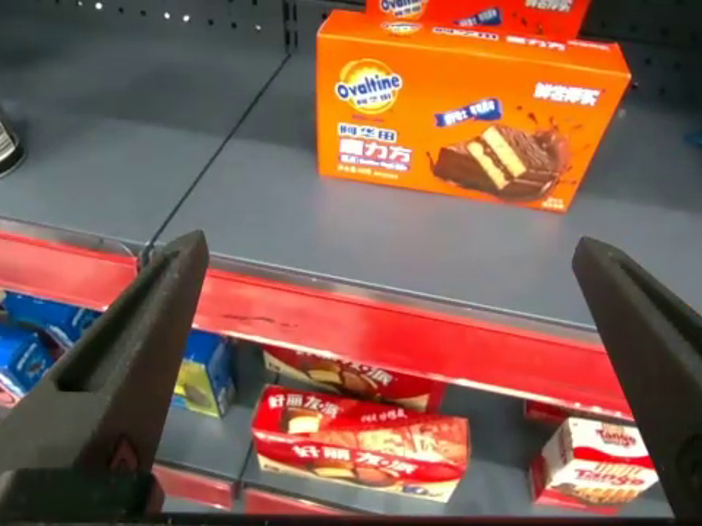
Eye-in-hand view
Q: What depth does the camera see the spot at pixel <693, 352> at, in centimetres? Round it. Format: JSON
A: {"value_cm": 8}
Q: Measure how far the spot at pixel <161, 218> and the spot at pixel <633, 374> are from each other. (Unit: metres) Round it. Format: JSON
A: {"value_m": 0.27}
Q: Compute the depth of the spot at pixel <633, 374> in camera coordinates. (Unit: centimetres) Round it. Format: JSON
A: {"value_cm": 9}
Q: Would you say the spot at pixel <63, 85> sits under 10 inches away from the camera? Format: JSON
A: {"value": false}
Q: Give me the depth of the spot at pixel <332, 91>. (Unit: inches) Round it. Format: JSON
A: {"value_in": 11}
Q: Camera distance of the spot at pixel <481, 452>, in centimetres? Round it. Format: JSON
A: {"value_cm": 61}
